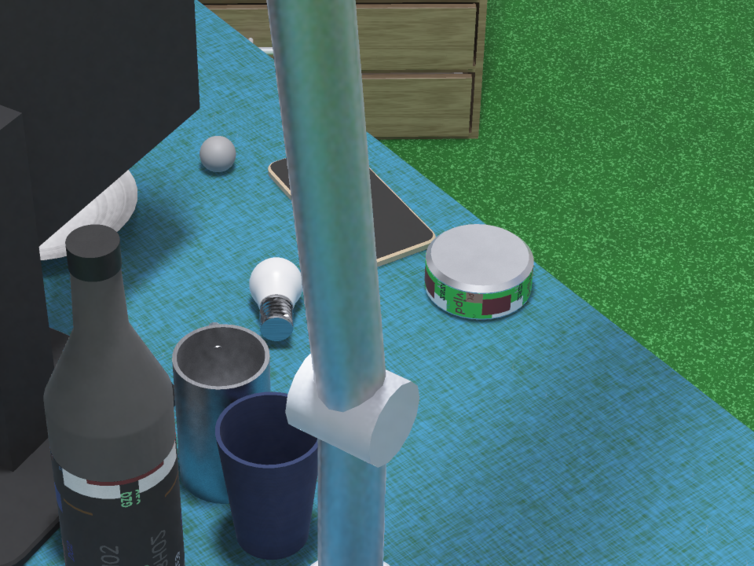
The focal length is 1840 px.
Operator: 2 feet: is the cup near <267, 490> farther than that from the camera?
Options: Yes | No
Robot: Yes
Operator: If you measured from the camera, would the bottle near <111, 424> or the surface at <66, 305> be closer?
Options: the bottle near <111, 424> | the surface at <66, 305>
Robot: the bottle near <111, 424>
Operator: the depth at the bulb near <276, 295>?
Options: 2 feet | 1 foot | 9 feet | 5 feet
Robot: 5 feet
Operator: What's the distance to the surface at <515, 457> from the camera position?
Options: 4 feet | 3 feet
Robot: 4 feet
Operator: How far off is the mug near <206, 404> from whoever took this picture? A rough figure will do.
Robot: 4 feet
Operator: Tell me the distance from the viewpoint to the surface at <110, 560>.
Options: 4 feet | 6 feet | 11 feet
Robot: 4 feet
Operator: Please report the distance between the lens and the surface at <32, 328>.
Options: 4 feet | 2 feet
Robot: 4 feet
